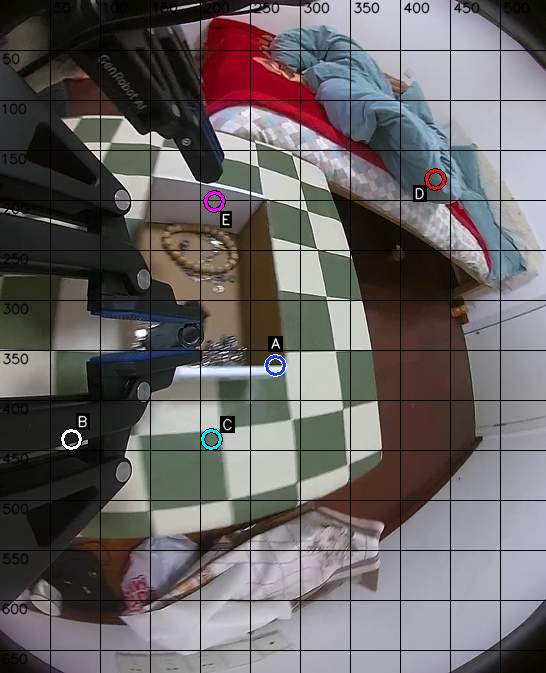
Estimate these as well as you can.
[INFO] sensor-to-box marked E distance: 24.7cm.
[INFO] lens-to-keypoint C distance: 23.6cm.
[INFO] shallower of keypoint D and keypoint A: Keypoint A.
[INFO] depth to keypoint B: 4.4cm.
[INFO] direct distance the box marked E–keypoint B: 26.1cm.
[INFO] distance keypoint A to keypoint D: 66.5cm.
